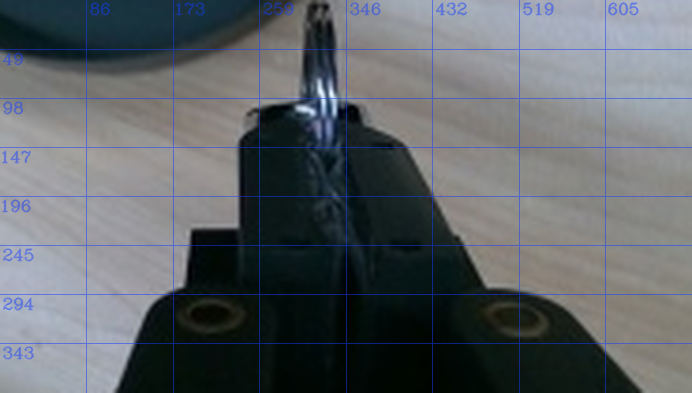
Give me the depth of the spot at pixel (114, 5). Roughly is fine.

21 cm.

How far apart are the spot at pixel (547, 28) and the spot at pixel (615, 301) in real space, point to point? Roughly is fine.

7 cm.

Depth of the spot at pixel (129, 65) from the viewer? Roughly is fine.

21 cm.

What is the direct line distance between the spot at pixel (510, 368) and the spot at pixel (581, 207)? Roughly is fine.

16 cm.

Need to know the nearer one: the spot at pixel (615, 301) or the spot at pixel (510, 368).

The spot at pixel (510, 368).

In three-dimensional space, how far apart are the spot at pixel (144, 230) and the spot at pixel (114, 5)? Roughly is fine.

6 cm.

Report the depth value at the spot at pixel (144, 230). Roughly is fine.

21 cm.

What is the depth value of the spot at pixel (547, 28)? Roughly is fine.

22 cm.

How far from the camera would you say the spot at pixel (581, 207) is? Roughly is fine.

22 cm.

